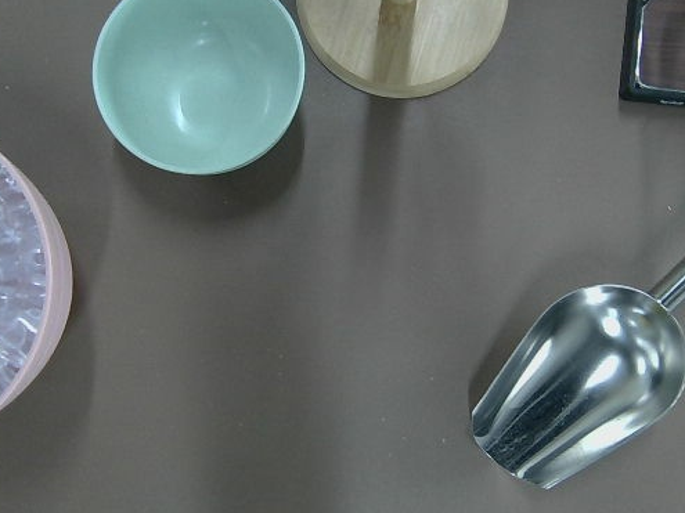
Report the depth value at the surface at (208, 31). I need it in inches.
17.7
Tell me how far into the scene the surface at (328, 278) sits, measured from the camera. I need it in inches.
17.7
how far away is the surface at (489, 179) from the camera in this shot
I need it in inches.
17.7
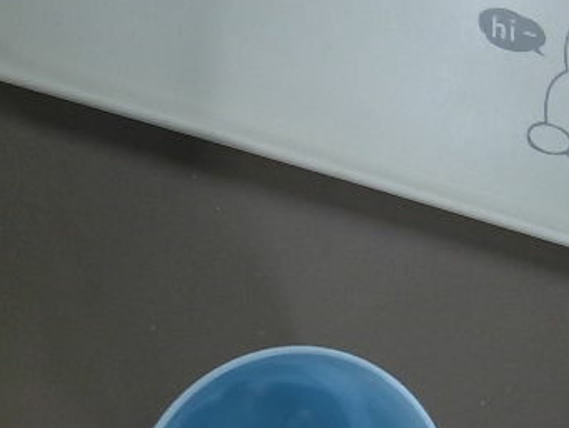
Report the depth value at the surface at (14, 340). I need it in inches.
9.9
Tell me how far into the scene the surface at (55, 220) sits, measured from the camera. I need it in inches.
10.2
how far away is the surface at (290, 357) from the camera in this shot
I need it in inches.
7.5
